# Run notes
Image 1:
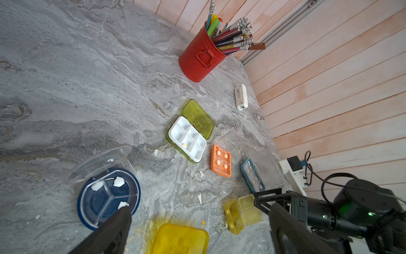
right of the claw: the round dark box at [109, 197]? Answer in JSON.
{"result": false}

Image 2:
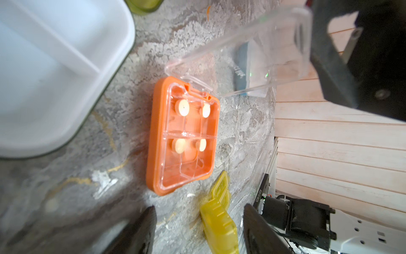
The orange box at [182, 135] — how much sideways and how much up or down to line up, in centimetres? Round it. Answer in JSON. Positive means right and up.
{"right_cm": -1, "up_cm": 4}

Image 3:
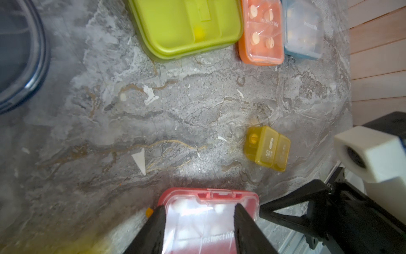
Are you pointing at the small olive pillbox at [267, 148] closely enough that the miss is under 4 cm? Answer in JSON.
{"result": false}

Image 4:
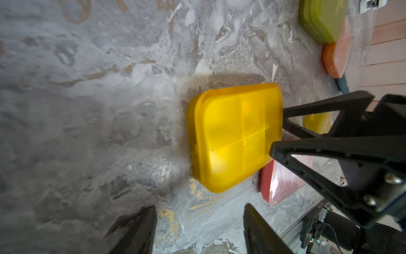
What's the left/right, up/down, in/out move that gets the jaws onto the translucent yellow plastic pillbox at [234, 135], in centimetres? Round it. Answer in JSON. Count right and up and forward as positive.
{"right_cm": 3, "up_cm": 4, "forward_cm": 3}

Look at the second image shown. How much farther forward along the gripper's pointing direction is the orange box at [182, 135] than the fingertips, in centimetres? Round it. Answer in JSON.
{"result_cm": 2}

